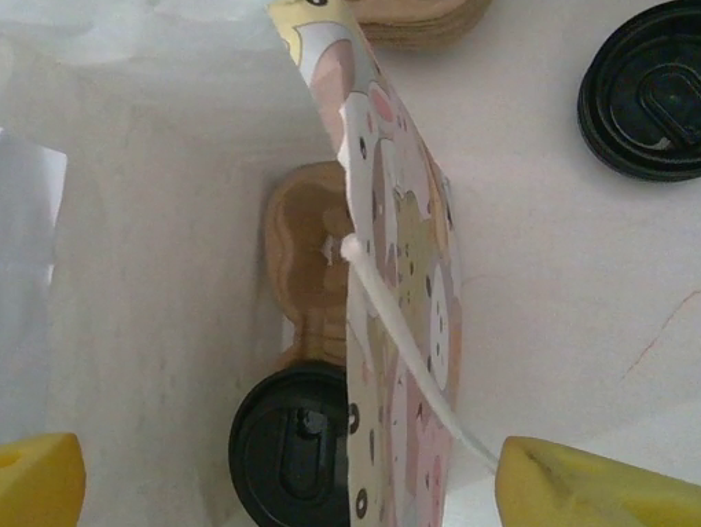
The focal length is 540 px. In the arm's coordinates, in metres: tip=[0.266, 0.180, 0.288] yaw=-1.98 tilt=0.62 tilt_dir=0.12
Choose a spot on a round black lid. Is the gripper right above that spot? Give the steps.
Round black lid: pixel (653, 83)
Spot straight below the gripper: (432, 345)
Offset right in the image ≈ 0.121 m
Offset up in the image ≈ 0.147 m
Image right, in the arm's axes = (cos(yaw), sin(yaw)) = (cos(-1.98), sin(-1.98)) = (-0.398, -0.917)
Image up, in the arm's axes = (-sin(yaw), cos(yaw)) = (0.917, -0.398)
Move = offset right * image right + offset up * image up = 0.121 * (-0.398, -0.917) + 0.147 * (0.917, -0.398) = (0.087, -0.169) m
Target = tip + move = (0.266, 0.180) + (0.087, -0.169) = (0.353, 0.011) m
Length of the move = sqrt(0.087^2 + (-0.169)^2) = 0.190 m
Lined up (within 0.02 m)? 0.190 >= 0.02, so no
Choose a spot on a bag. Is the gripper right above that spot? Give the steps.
Bag: pixel (123, 103)
Spot straight below the gripper: (432, 345)
Offset right in the image ≈ -0.103 m
Offset up in the image ≈ 0.106 m
Image right, in the arm's axes = (cos(yaw), sin(yaw)) = (cos(-1.98), sin(-1.98)) = (-0.398, -0.917)
Image up, in the arm's axes = (-sin(yaw), cos(yaw)) = (0.917, -0.398)
Move = offset right * image right + offset up * image up = -0.103 * (-0.398, -0.917) + 0.106 * (0.917, -0.398) = (0.138, 0.052) m
Target = tip + move = (0.266, 0.180) + (0.138, 0.052) = (0.404, 0.232) m
Length of the move = sqrt(0.138^2 + 0.052^2) = 0.147 m
Lined up (within 0.02 m)? 0.147 >= 0.02, so no
